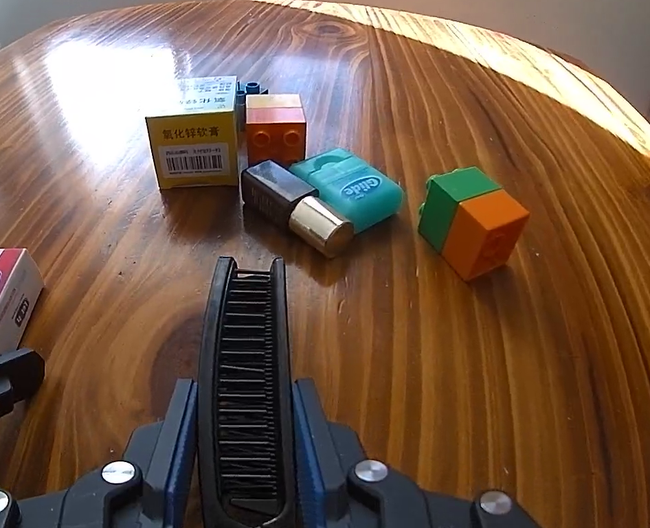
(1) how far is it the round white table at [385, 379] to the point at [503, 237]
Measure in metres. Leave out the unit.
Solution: No round white table in this image
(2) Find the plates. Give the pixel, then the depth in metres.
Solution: Plates not found
(3) Which is farther from the spot the photo was taken from, the point at [274, 178] or the point at [564, 524]?
Solution: point at [274, 178]
(4) Find the depth of the teal floss case. Measure in metres. Leave out the unit.
Solution: 0.194
(5) Where in the image do you see the table, and how far from the camera (in metres)?
Solution: [526, 397], 0.145 metres
